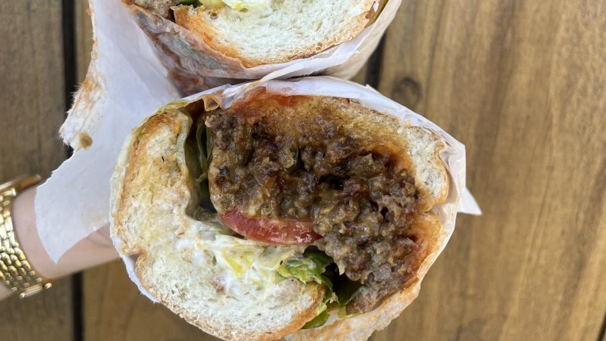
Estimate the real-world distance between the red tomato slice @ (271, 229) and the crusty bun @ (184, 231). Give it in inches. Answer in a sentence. A straight line from the red tomato slice @ (271, 229) to the crusty bun @ (184, 231) would be 1.0 in long.
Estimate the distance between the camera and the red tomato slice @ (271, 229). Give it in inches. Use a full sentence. The distance from the camera to the red tomato slice @ (271, 229) comes out to 7.4 in.
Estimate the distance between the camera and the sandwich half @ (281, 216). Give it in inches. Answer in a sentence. In this image, the depth of the sandwich half @ (281, 216) is roughly 7.5 in.
